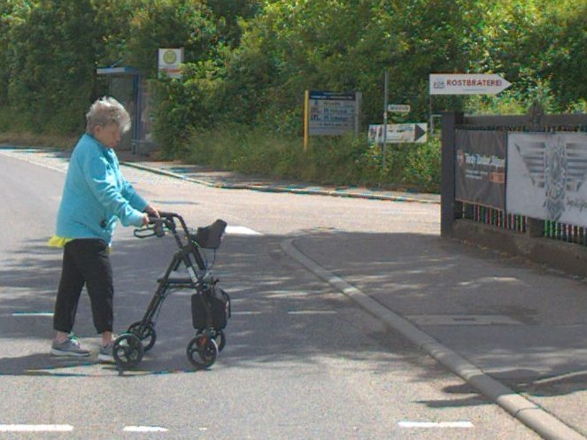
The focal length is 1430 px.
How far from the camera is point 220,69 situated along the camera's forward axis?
43.1 m

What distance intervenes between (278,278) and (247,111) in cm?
3012

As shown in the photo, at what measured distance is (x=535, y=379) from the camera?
8.20m

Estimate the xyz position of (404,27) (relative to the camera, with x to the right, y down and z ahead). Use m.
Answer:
(2.83, -4.72, 36.81)

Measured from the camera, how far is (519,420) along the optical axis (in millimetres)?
7391

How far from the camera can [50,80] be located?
64287 mm

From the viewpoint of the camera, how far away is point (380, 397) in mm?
7803

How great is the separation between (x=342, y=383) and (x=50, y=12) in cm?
5598

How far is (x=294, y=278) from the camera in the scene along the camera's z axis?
13137mm

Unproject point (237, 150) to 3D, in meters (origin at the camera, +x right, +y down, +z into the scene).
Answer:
(-1.57, -1.86, 40.08)

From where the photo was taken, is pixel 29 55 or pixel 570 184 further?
pixel 29 55

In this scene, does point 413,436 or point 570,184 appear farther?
point 570,184

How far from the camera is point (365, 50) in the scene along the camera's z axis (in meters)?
38.2

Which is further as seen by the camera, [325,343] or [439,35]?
[439,35]

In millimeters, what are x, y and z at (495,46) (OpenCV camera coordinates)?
(5373, -4442, 38659)

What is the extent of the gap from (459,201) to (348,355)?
8392 millimetres

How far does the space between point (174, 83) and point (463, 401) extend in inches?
1487

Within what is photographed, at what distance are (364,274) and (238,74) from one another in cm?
3066

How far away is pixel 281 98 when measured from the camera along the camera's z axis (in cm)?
4120

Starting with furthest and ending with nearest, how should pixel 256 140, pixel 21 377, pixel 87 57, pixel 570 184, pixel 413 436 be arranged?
pixel 87 57
pixel 256 140
pixel 570 184
pixel 21 377
pixel 413 436

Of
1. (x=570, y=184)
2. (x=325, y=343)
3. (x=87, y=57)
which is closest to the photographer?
(x=325, y=343)

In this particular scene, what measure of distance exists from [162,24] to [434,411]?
132 feet

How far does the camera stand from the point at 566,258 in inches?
537
